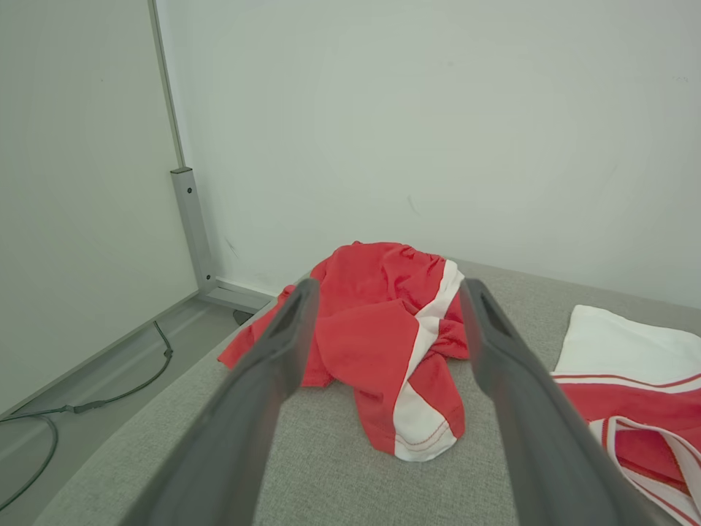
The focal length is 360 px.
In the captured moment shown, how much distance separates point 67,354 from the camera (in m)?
0.640

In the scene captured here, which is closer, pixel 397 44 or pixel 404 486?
pixel 404 486

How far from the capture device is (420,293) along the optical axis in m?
0.330

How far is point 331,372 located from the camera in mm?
255

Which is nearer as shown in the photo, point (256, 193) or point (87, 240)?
point (87, 240)

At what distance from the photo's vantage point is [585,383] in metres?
0.246

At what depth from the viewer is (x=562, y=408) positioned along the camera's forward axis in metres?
0.062

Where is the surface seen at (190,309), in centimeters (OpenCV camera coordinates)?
(-38.4, 11.2, 89.9)

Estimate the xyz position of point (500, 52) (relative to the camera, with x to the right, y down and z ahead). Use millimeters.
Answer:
(211, -297, 472)

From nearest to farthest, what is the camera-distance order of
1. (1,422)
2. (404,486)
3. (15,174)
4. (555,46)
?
(404,486)
(555,46)
(15,174)
(1,422)

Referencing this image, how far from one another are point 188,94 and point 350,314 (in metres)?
0.666

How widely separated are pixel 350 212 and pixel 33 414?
65.5 cm

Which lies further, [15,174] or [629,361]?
[15,174]

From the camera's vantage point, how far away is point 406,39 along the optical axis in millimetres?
518

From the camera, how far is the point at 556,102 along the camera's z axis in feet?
1.533

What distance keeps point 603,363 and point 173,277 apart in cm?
79.1

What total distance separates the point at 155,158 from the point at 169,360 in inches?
16.19

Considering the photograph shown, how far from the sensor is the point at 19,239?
1.778ft

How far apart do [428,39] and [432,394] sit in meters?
0.502

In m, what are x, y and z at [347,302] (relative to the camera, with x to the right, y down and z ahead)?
(-0.003, 0.037, 0.337)

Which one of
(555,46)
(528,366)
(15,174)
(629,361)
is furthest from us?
(15,174)

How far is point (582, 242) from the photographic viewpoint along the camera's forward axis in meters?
0.526

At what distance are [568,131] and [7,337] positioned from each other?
87.7 cm
